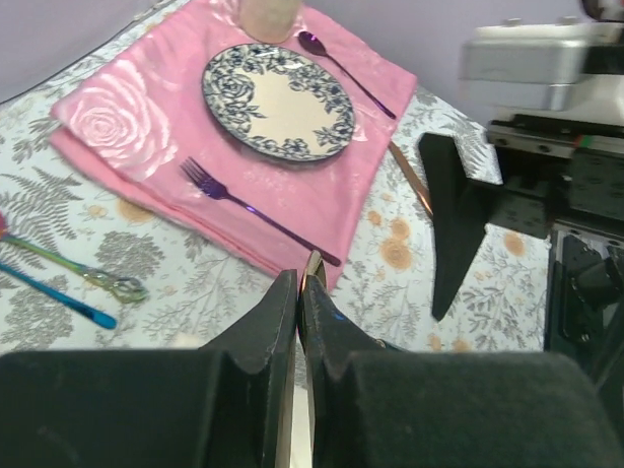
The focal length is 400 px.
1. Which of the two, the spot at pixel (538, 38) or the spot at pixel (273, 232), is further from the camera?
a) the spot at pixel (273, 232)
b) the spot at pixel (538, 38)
a) the spot at pixel (273, 232)
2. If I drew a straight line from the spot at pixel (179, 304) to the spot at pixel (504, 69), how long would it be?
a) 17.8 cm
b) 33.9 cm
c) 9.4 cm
b) 33.9 cm
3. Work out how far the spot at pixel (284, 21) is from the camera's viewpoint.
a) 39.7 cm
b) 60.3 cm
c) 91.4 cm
b) 60.3 cm
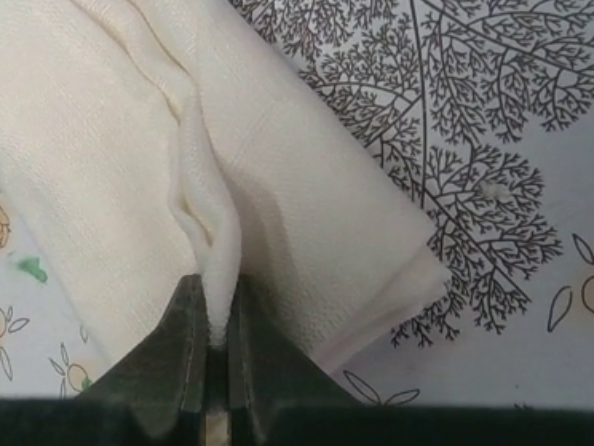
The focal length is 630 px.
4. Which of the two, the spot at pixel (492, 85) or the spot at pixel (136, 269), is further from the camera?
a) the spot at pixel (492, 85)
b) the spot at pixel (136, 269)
b) the spot at pixel (136, 269)
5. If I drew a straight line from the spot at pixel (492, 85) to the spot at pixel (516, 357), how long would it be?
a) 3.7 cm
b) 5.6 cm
b) 5.6 cm
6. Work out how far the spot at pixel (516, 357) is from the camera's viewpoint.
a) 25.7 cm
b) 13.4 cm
b) 13.4 cm
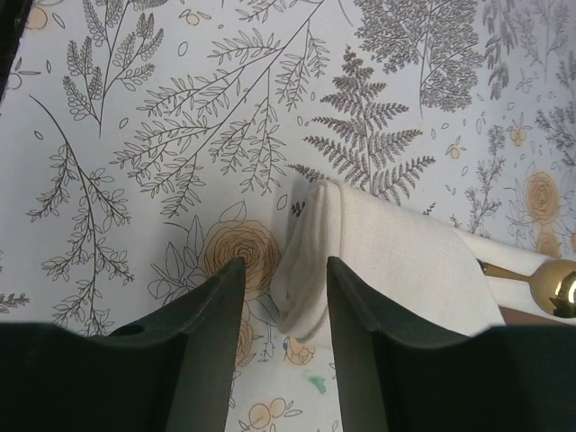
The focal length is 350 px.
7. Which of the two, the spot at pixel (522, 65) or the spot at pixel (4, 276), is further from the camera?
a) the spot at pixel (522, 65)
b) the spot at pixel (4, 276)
a) the spot at pixel (522, 65)
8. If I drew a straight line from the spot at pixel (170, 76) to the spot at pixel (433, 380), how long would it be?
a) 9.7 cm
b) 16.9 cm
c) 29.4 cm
b) 16.9 cm
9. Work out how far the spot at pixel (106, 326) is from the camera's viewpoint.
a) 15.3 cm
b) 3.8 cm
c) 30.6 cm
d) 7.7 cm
a) 15.3 cm
